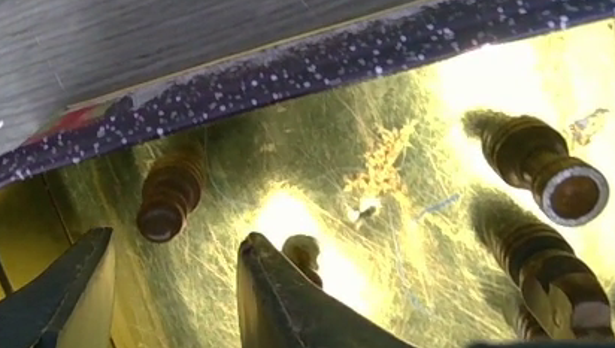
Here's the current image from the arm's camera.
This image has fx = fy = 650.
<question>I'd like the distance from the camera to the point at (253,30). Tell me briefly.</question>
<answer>Close to 165 millimeters.</answer>
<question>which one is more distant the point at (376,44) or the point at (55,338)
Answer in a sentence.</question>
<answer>The point at (376,44) is more distant.</answer>
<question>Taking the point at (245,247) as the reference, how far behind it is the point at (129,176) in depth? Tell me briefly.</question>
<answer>Looks like 45 millimeters.</answer>
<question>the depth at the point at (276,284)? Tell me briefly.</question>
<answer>About 107 millimeters from the camera.</answer>
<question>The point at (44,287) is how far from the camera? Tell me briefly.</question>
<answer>Maybe 99 millimeters.</answer>
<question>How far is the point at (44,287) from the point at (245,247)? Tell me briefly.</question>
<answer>Looks like 42 millimeters.</answer>
